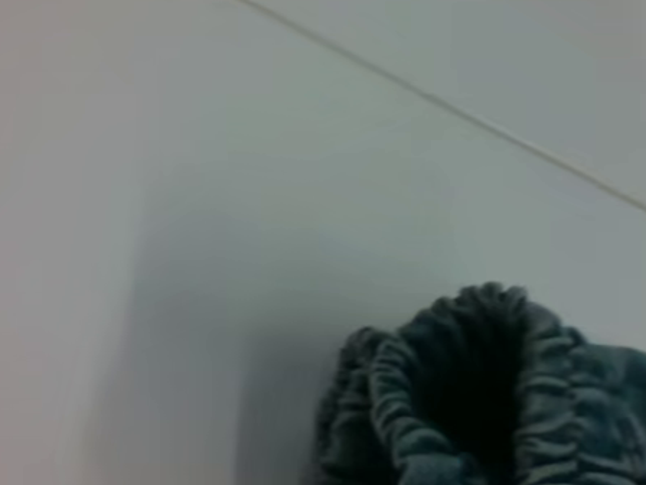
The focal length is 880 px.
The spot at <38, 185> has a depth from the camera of 224 mm.
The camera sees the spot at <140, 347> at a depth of 217 mm.
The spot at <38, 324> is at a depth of 205 mm.
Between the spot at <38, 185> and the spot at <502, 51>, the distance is 251 mm.
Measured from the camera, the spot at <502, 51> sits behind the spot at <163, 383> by 192 mm.
